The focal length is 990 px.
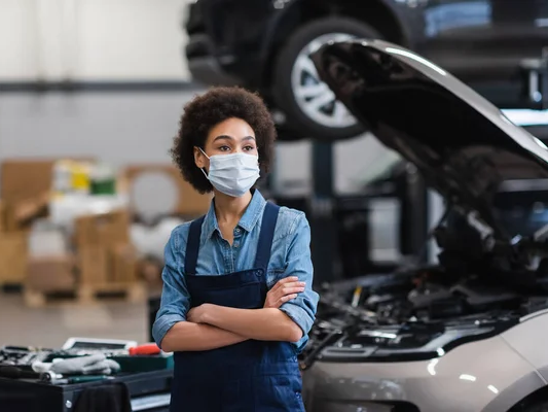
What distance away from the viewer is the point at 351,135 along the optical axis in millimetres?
6284

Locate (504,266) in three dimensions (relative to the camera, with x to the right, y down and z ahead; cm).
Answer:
(95, 25, 408)

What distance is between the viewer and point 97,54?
12.9 meters

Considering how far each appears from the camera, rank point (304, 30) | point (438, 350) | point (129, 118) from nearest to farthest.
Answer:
point (438, 350) < point (304, 30) < point (129, 118)

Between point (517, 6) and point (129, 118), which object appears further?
point (129, 118)

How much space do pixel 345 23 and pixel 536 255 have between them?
276 centimetres

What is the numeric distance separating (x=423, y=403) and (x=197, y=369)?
95 centimetres

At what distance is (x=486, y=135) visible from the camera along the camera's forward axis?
13.2 ft

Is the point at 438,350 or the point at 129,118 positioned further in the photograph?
the point at 129,118

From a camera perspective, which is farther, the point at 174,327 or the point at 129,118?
the point at 129,118

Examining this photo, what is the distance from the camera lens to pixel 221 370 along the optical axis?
2.67m

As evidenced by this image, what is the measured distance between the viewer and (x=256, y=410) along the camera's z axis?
2607 millimetres

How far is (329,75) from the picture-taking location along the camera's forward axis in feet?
14.6

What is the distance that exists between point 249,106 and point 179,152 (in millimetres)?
259

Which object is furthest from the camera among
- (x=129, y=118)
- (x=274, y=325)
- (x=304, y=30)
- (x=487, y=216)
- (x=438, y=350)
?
(x=129, y=118)

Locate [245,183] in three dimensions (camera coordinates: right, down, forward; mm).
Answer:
(-80, -62, 2763)

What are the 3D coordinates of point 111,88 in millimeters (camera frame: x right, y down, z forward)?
(-2122, -1538, 12904)

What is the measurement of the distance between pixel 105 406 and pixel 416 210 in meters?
6.49

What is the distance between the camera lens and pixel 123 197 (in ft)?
35.4

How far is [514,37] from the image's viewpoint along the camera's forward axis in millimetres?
6527

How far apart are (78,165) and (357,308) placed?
7103 millimetres

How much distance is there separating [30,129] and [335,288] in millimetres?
8897

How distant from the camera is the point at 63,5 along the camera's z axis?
1267cm
